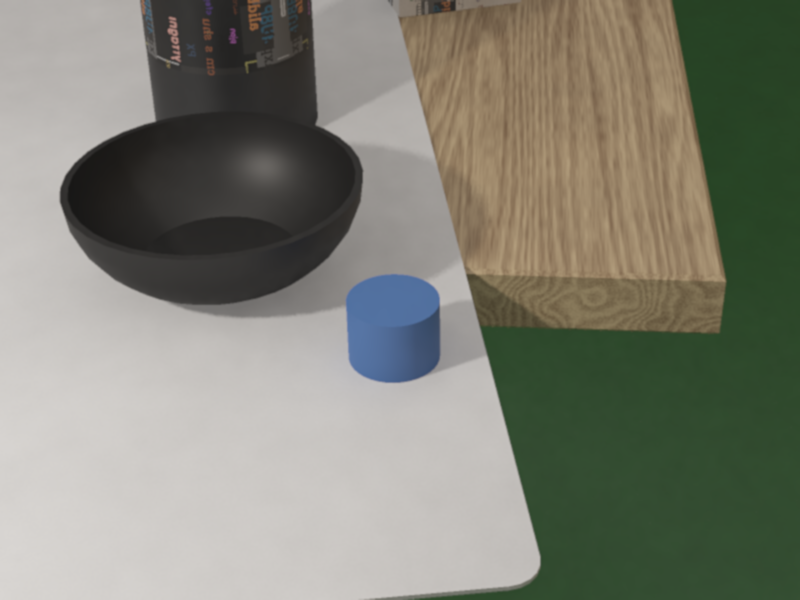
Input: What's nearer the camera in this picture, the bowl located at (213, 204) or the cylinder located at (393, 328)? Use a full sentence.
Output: Comparing how far the bowl located at (213, 204) and the cylinder located at (393, 328) are from the camera, the nearer is the cylinder.
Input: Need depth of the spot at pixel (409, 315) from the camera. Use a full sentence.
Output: The range from the camera to the spot at pixel (409, 315) is 48.9 cm.
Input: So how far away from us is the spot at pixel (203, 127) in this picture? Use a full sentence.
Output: The picture puts the spot at pixel (203, 127) at a depth of 58.8 cm.
